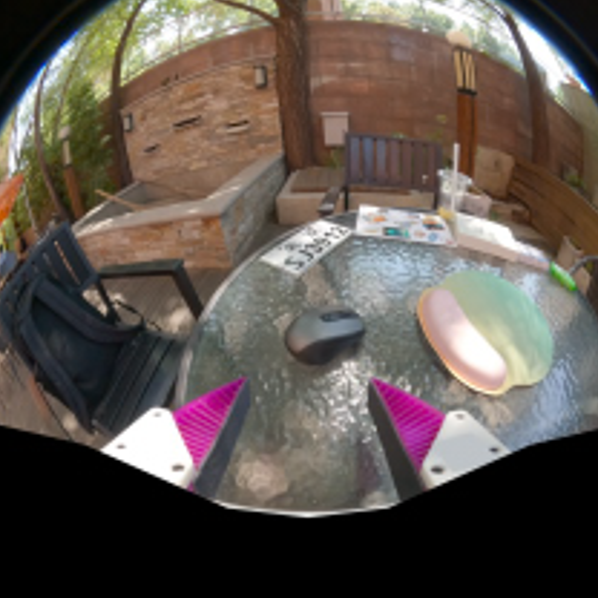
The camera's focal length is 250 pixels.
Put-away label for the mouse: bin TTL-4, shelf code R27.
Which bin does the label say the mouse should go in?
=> The label says the mouse should go in bin TTL-4.
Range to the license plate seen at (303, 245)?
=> 0.44 meters
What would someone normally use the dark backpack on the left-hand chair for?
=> A backpack is normally used for carrying belongings on your back.
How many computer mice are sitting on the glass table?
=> There is one computer mouse on the table.
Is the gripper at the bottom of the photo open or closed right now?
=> The gripper is open.
